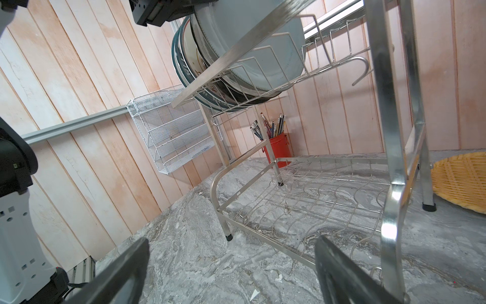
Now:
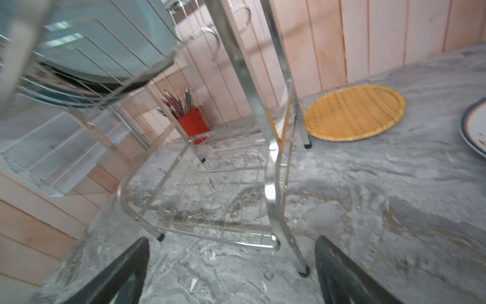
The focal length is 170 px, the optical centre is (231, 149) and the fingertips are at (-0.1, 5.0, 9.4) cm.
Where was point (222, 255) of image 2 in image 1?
[290, 283]
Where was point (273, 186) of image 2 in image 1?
[395, 225]
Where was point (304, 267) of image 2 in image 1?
out of view
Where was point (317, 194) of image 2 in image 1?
[441, 271]
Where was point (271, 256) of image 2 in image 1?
out of view
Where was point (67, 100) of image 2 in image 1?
[212, 102]
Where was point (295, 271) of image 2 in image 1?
out of view
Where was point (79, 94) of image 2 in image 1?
[223, 99]
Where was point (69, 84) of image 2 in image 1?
[219, 91]
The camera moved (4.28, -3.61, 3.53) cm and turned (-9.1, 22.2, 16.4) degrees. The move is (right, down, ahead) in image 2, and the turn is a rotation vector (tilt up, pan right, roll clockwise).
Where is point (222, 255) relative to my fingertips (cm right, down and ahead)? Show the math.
Same point in image 1: (290, 283)
Lens distortion: small
With the camera's turn undone = (290, 283) rotated by (9.1, -22.2, -16.4) degrees = (246, 226)
Parallax in y = 226 - 255 = -29 px
Pixels from centre = 226 - 149 = 77 px
Depth = (focal length * move down - pixels from centre * move ahead) / parallax = (170 * (-3.61) - 77 * 3.53) / (-29) = (-613.7 - 271.81) / (-29) = -885.51 / (-29) = 30.5 cm
Right of the camera: about -1.6 cm
Down from the camera: about 17.9 cm
Offset = (right, down, depth) - fingertips = (-1.6, 17.9, 30.5) - (-0.1, 5.0, 9.4) = (-1.5, 12.9, 21.1) cm
Would the fingertips close on that exact spot? no
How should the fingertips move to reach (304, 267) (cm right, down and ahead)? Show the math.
Same point in image 1: out of view, so can't triangulate
Depth by eye: about 21.5 cm
Right of the camera: about 9.3 cm
Down from the camera: about 14.1 cm
Offset = (right, down, depth) - fingertips = (9.3, 14.1, 21.5) - (-0.1, 5.0, 9.4) = (9.4, 9.1, 12.1) cm
Would the fingertips close on that exact spot? no
